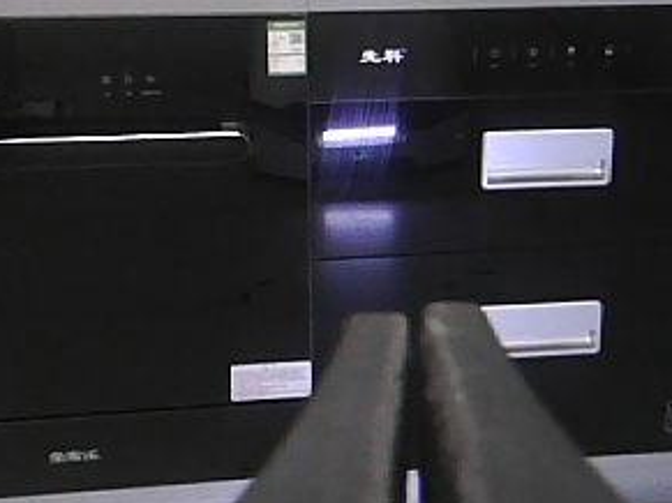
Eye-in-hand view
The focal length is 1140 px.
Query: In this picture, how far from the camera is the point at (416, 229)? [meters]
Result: 1.40 meters.
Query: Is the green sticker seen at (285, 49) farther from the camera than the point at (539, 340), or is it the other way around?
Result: The point at (539, 340), by depth.
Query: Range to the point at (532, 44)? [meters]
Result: I'd say 1.30 meters.
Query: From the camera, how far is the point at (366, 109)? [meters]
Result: It's roughly 1.32 meters from the lens.
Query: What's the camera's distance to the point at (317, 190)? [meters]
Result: The point at (317, 190) sits about 1.36 meters away.
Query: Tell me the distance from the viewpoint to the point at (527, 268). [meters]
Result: It's roughly 1.43 meters from the lens.
